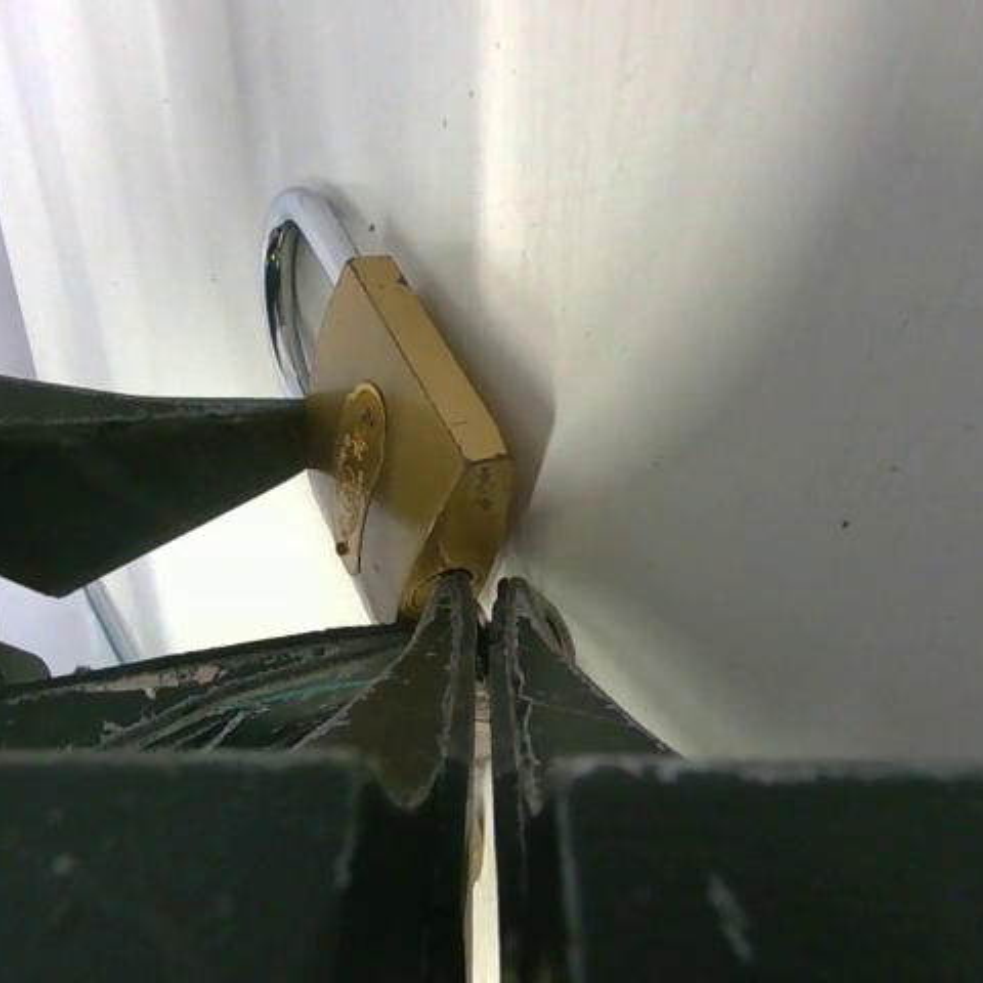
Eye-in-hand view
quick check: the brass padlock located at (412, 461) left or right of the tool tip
Left.
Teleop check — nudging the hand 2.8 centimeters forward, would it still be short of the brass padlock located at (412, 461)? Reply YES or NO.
NO.
